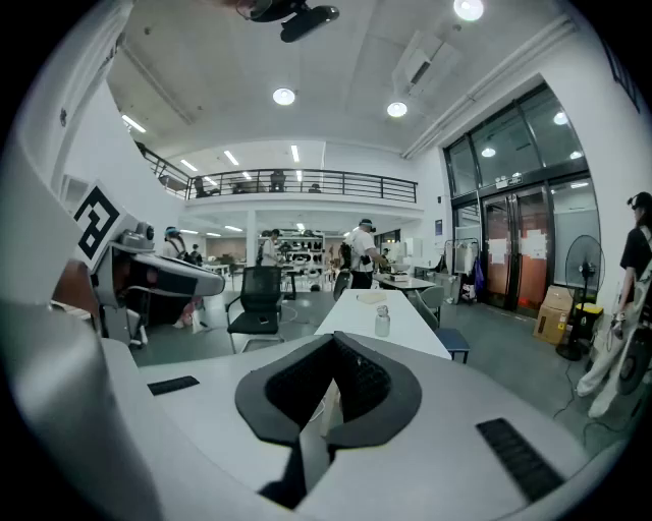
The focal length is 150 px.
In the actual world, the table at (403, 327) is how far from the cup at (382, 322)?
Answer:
155 millimetres.
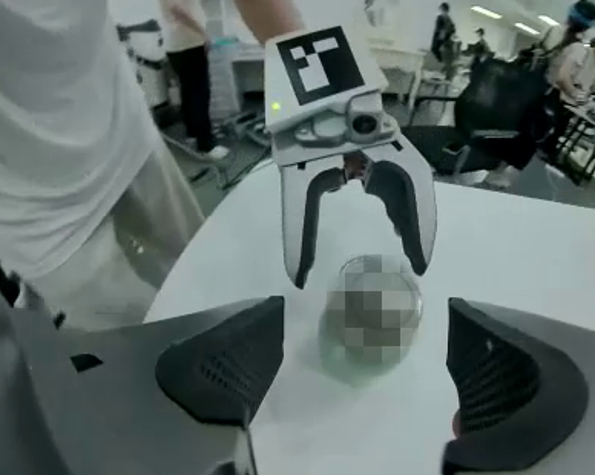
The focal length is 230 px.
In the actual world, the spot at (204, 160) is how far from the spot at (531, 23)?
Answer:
5456 millimetres.
